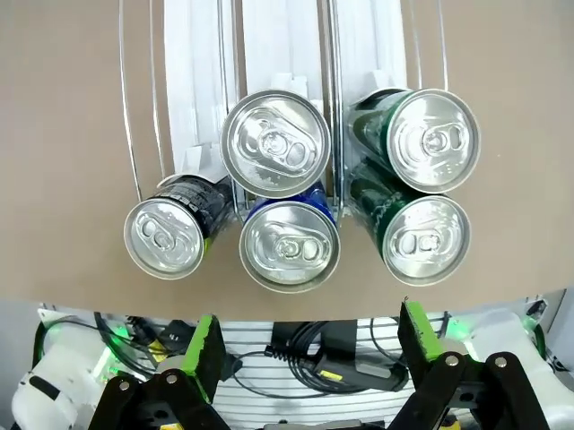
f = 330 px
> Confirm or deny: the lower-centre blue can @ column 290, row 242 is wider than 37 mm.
yes
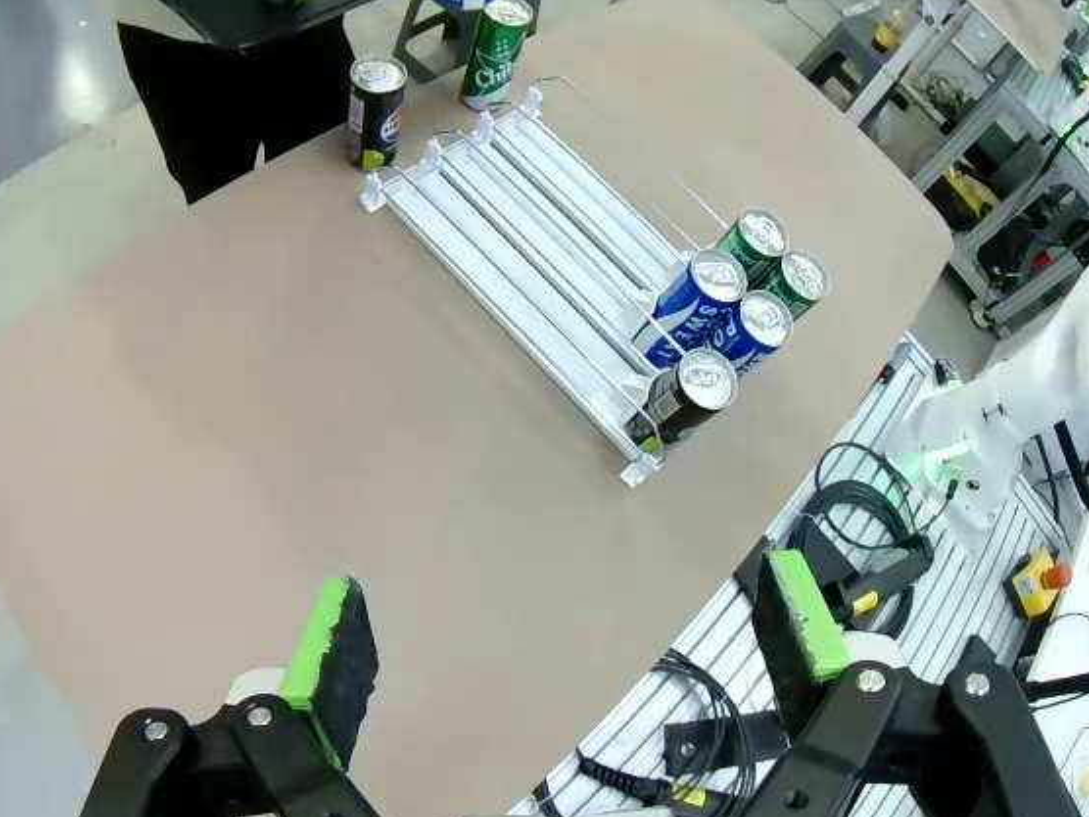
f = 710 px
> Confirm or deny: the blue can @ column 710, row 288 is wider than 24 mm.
yes
